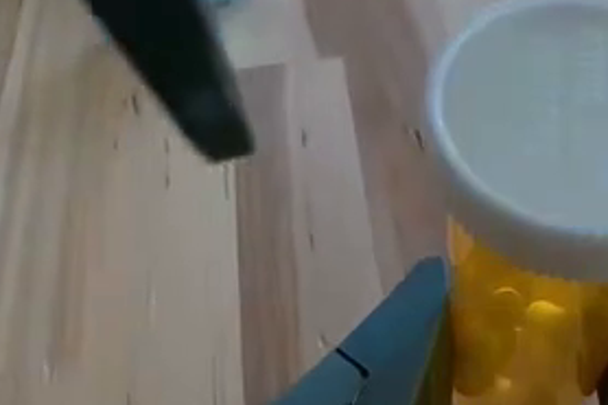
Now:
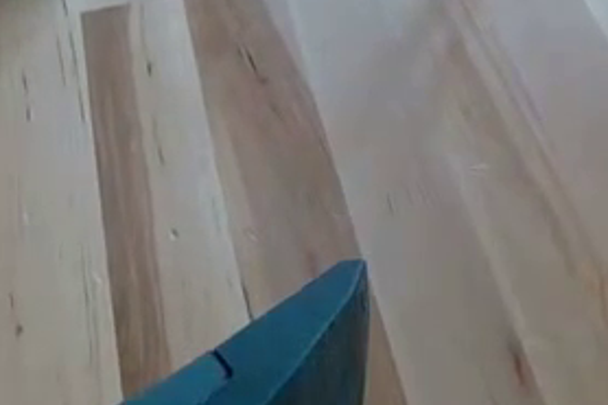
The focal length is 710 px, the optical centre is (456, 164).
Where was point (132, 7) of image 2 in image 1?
[288, 68]
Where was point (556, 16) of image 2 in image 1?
out of view
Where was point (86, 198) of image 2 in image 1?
[224, 285]
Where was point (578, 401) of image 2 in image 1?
out of view
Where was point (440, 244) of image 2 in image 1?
out of view
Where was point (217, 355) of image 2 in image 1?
on the gripper
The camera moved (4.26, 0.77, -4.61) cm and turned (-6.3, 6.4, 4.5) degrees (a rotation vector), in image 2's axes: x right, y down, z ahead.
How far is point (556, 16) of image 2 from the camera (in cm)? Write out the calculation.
In image 1: out of view, so can't triangulate
Depth: about 32.7 cm
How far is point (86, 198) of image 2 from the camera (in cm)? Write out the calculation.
In image 1: (224, 285)
Lens distortion: small
With the camera's turn undone = (224, 285) rotated by (6.3, -6.4, -4.5) degrees = (144, 231)
Parallax in x = 144 - 86 = 58 px
Pixels from centre = 144 - 456 = -312 px
Depth = (focal length * move right - pixels from centre * move ahead) / parallax = (710 * 4.26 - (-312) * (-4.61)) / 58 = (3024.6 - 1438.32) / 58 = 1586.28 / 58 = 27.3 cm
